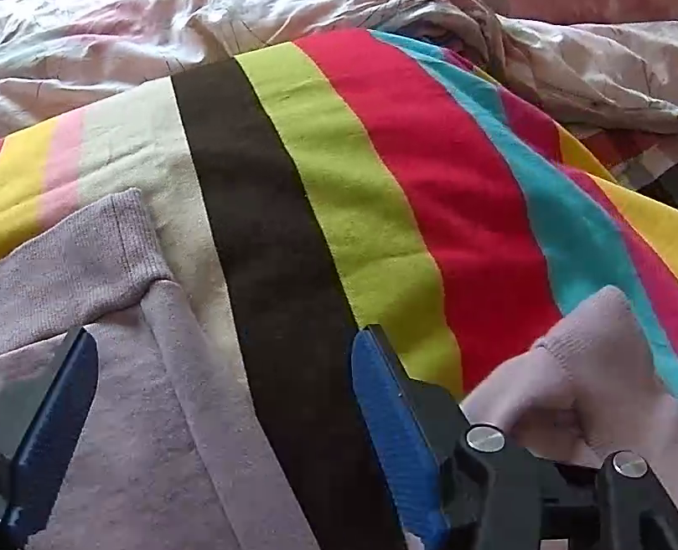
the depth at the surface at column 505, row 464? 7.9 centimetres
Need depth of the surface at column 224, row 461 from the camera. 17.2 centimetres
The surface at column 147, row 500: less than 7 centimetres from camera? no
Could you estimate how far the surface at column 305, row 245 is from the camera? 21.3 centimetres
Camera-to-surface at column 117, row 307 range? 20.3 centimetres
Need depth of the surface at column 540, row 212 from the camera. 25.2 centimetres
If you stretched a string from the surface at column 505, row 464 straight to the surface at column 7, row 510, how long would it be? 7.8 centimetres
